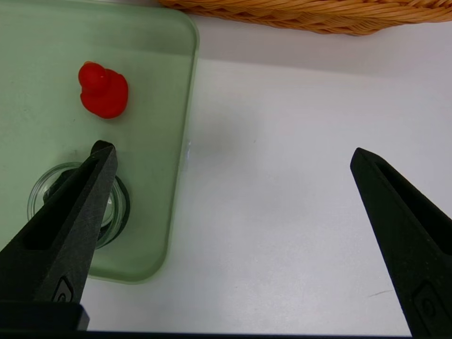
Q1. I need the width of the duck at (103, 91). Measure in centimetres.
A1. 4.5cm

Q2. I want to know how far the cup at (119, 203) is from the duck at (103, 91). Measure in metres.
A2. 0.104m

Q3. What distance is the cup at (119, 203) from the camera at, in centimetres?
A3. 25.4cm

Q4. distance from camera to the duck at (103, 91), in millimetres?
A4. 278mm

